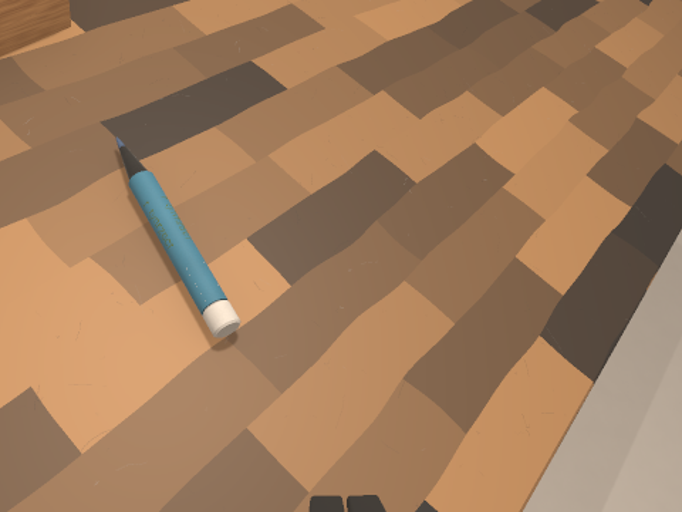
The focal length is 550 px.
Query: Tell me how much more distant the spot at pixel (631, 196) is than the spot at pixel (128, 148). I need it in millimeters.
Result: Approx. 123 mm
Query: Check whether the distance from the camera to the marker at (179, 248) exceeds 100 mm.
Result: Yep
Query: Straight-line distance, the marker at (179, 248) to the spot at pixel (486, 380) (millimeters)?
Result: Approx. 167 mm
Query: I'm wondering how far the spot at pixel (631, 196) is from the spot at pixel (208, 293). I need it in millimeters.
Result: Approx. 330 mm
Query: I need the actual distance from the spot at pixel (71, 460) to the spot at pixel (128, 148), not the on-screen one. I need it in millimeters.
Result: Approx. 169 mm
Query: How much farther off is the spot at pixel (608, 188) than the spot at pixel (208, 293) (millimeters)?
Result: Approx. 173 mm
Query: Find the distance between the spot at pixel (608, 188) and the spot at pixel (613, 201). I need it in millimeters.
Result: Approx. 13 mm
